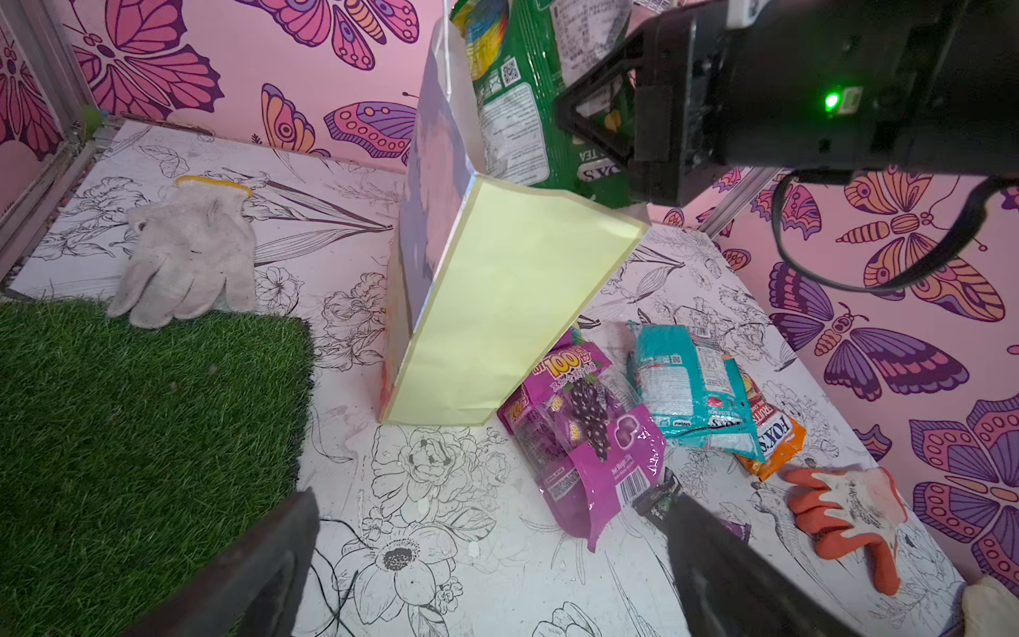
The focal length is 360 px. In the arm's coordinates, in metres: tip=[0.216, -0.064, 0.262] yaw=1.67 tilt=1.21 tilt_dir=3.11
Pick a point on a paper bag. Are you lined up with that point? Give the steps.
Paper bag: pixel (512, 308)
Going straight down, the gripper lands at: (376, 604)
Gap right in the picture ≈ 0.040 m
Gap up in the picture ≈ 0.133 m
Picture right, in the arm's axes = (cos(yaw), sin(yaw)) = (cos(1.67), sin(1.67)) = (-0.099, 0.995)
Picture up, in the arm's axes = (-sin(yaw), cos(yaw)) = (-0.995, -0.099)
Move = gap right * picture right + gap up * picture up = 0.040 * (-0.099, 0.995) + 0.133 * (-0.995, -0.099) = (-0.136, 0.027) m
Target = tip + move = (0.216, -0.064) + (-0.136, 0.027) = (0.080, -0.037) m
Length of the move = sqrt((-0.136)^2 + 0.027^2) = 0.139 m
Lined up (within 0.02 m)? 0.139 >= 0.02, so no
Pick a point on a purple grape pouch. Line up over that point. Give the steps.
Purple grape pouch: pixel (596, 441)
Going straight down, the gripper lands at: (376, 604)
Gap right in the picture ≈ 0.179 m
Gap up in the picture ≈ 0.116 m
Picture right, in the arm's axes = (cos(yaw), sin(yaw)) = (cos(1.67), sin(1.67)) = (-0.099, 0.995)
Picture up, in the arm's axes = (-sin(yaw), cos(yaw)) = (-0.995, -0.099)
Move = gap right * picture right + gap up * picture up = 0.179 * (-0.099, 0.995) + 0.116 * (-0.995, -0.099) = (-0.133, 0.167) m
Target = tip + move = (0.216, -0.064) + (-0.133, 0.167) = (0.083, 0.103) m
Length of the move = sqrt((-0.133)^2 + 0.167^2) = 0.213 m
Lined up already (within 0.02 m)? 0.213 >= 0.02, so no
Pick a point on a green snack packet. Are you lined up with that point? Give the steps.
Green snack packet: pixel (518, 110)
Going straight down, the gripper lands at: (376, 604)
Gap right in the picture ≈ 0.017 m
Gap up in the picture ≈ 0.220 m
Picture right, in the arm's axes = (cos(yaw), sin(yaw)) = (cos(1.67), sin(1.67)) = (-0.099, 0.995)
Picture up, in the arm's axes = (-sin(yaw), cos(yaw)) = (-0.995, -0.099)
Move = gap right * picture right + gap up * picture up = 0.017 * (-0.099, 0.995) + 0.220 * (-0.995, -0.099) = (-0.221, -0.005) m
Target = tip + move = (0.216, -0.064) + (-0.221, -0.005) = (-0.005, -0.069) m
Length of the move = sqrt((-0.221)^2 + (-0.005)^2) = 0.221 m
Lined up (within 0.02 m)? 0.221 >= 0.02, so no
